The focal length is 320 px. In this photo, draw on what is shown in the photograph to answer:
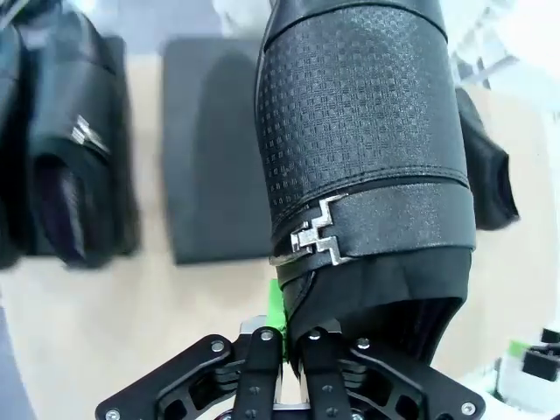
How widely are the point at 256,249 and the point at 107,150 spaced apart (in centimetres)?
19.8

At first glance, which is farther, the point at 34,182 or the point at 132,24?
the point at 132,24

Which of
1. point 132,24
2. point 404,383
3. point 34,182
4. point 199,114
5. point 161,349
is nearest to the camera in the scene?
point 404,383

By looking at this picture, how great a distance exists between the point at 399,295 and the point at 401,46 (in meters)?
0.083

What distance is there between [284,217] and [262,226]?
0.254 m

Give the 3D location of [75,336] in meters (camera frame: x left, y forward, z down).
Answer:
(0.290, 0.359, 0.176)

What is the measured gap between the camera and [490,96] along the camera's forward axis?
1.845ft

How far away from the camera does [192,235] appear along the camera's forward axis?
1.133 ft

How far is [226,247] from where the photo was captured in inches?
14.05

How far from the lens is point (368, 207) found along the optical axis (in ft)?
0.308

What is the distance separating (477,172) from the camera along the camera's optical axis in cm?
46.5

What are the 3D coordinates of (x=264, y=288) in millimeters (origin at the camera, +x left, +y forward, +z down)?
(20, 425, 104)

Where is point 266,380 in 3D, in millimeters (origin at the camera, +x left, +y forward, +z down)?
(4, 84, 49)

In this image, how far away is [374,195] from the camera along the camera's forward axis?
0.093 meters

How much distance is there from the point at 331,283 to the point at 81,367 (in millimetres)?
447

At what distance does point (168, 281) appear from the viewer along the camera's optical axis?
39.8 centimetres

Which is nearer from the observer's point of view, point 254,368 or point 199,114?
point 254,368

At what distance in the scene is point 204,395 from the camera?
94 mm

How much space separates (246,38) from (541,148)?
0.773 metres

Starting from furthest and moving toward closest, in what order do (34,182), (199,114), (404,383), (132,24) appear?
(132,24)
(199,114)
(34,182)
(404,383)

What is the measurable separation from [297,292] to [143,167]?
0.360 meters

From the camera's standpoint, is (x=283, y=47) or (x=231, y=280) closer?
(x=283, y=47)

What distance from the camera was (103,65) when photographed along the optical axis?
26.2 cm
